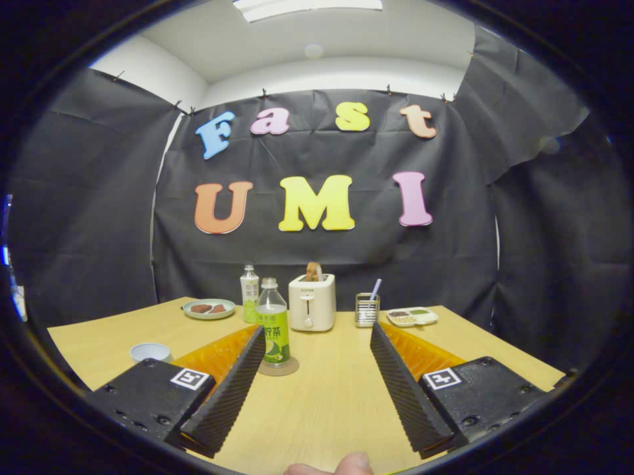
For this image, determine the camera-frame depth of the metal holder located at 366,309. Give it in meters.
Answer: 0.603 meters.
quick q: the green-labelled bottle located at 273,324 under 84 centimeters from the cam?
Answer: Yep.
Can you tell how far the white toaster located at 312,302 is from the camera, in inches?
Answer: 22.6 inches.
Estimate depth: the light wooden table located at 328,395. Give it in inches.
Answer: 10.2 inches.
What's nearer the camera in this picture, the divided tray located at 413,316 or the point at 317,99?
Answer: The divided tray located at 413,316.
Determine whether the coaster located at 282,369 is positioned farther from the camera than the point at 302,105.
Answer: Nope.
